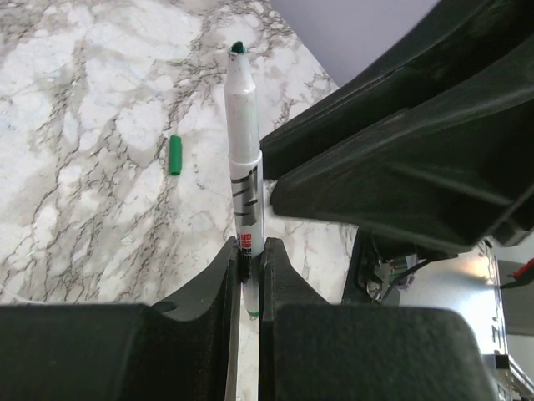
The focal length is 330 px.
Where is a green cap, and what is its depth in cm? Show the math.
Pixel: (175, 146)
Edges: (174, 175), (176, 135)
Size in the image = √((176 - 174)² + (175 - 135)²) = 40 px
Actual size ≈ 4.3 cm
Depth = focal length · actual size / size in the image = 330 · 4.3 / 40 = 35.5 cm
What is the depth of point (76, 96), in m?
0.294
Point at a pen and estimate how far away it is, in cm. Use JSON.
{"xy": [239, 87], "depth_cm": 7.6}
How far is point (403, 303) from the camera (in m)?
0.547
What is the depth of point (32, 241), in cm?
23.9
